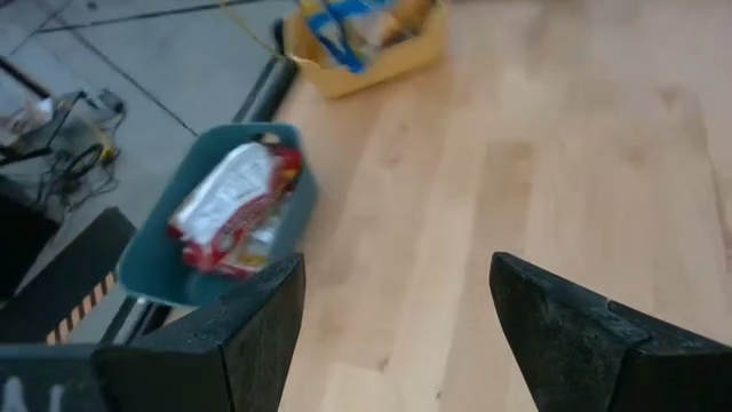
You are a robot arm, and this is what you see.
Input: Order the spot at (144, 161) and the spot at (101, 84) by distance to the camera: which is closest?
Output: spot at (144, 161)
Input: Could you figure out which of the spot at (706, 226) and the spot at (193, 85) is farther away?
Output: spot at (193, 85)
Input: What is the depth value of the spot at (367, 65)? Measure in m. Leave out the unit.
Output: 0.46
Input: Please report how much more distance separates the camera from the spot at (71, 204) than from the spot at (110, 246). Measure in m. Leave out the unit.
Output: 0.29
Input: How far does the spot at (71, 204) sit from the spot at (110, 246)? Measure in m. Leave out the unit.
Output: 0.55
